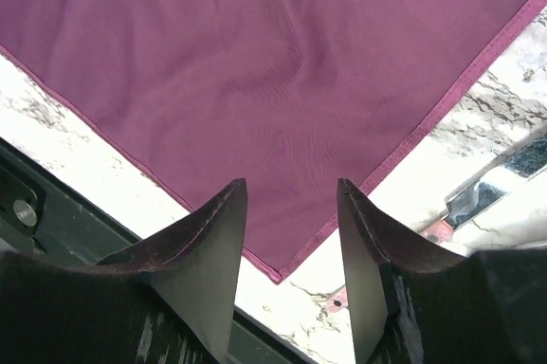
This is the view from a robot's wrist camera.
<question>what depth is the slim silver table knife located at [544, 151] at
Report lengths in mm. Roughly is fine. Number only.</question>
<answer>192</answer>
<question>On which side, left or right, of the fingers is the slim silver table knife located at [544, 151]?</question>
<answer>right</answer>
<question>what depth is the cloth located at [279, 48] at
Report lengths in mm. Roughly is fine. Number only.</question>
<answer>225</answer>
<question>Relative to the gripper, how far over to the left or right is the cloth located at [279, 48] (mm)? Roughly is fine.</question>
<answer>9 to the left</answer>
